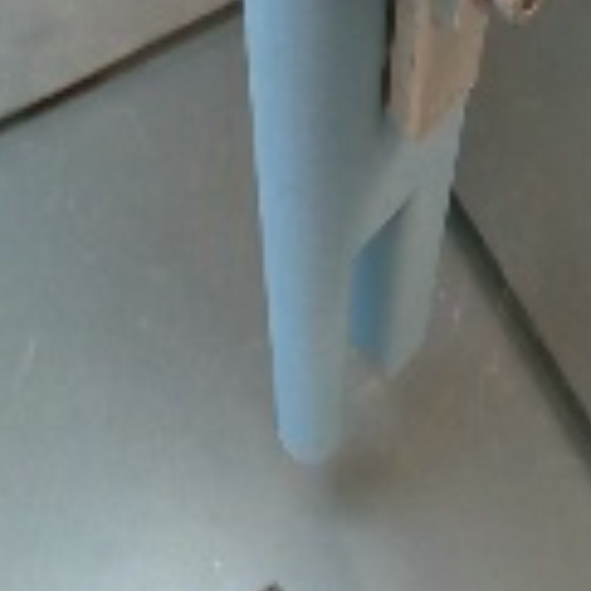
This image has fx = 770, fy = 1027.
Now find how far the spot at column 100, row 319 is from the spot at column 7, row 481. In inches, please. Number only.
2.2
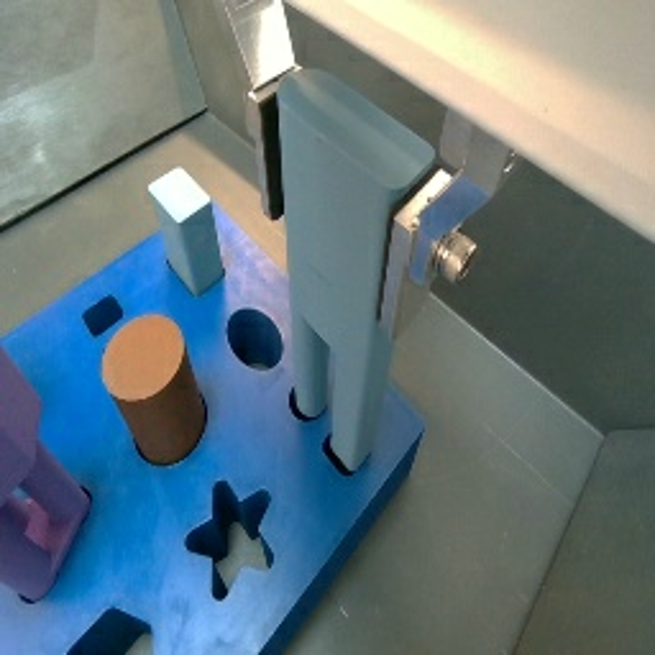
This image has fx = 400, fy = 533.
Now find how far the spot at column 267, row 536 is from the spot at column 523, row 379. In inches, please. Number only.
8.8
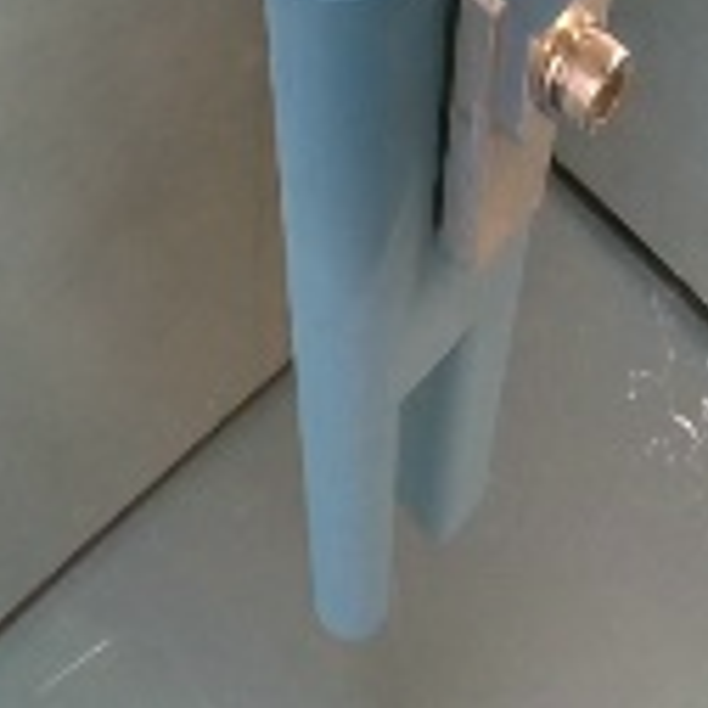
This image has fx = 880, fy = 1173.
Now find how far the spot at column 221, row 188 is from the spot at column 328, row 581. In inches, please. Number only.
7.2
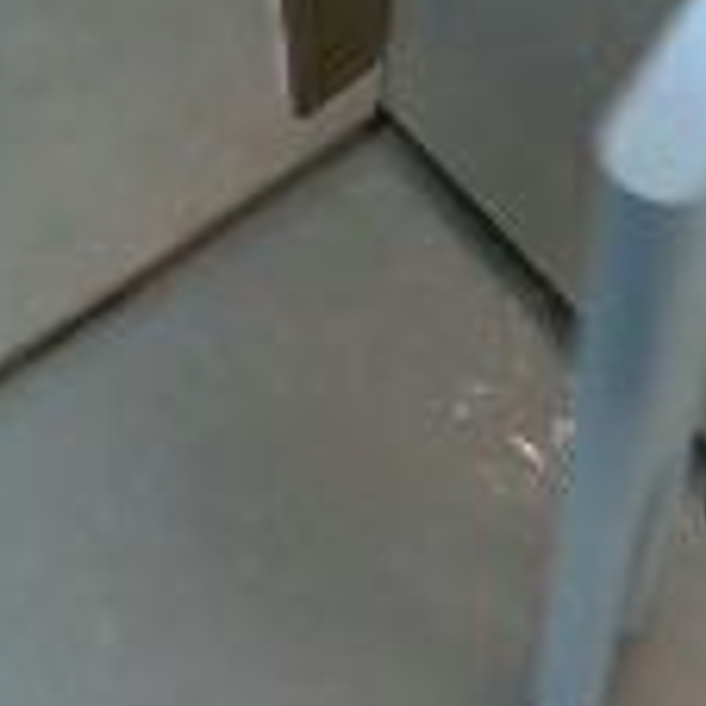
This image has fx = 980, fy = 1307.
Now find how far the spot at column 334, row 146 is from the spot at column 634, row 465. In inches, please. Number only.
8.9
